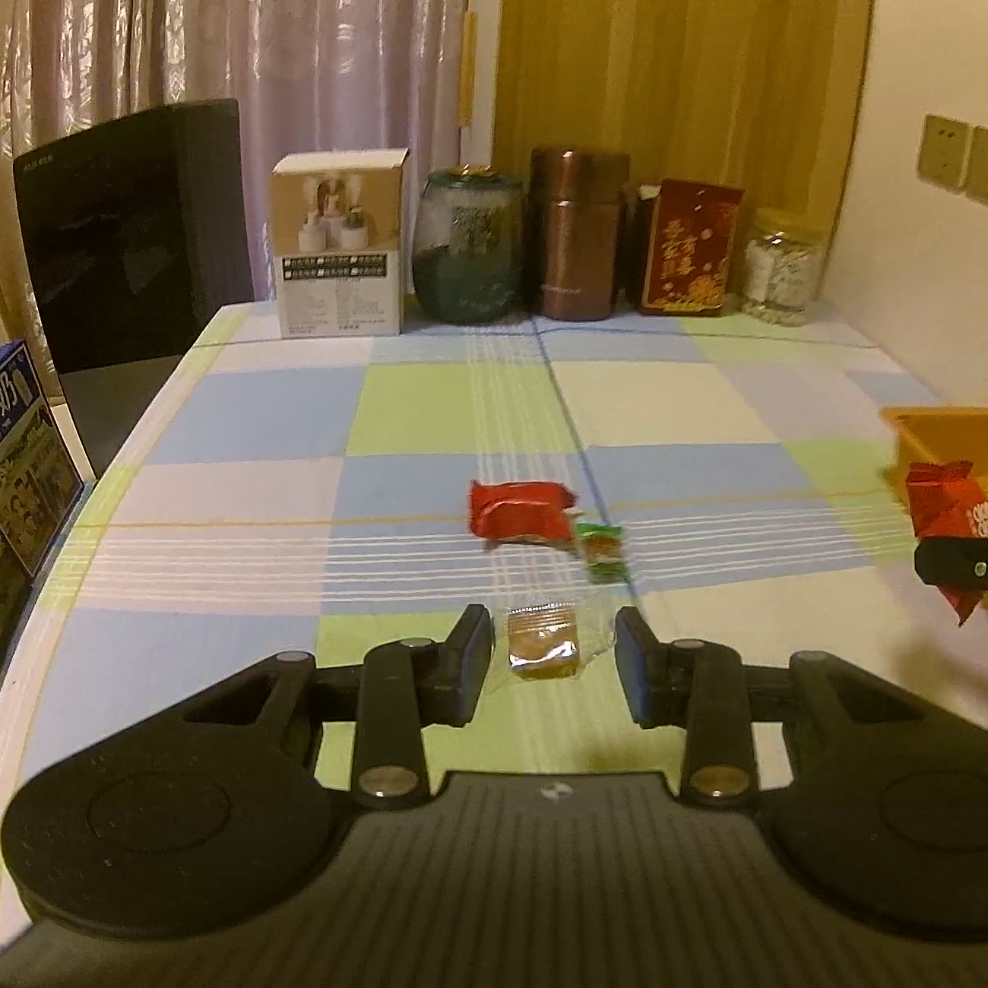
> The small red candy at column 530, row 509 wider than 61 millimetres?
No.
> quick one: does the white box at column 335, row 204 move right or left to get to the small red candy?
Right.
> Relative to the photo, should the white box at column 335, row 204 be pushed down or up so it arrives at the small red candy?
Down.
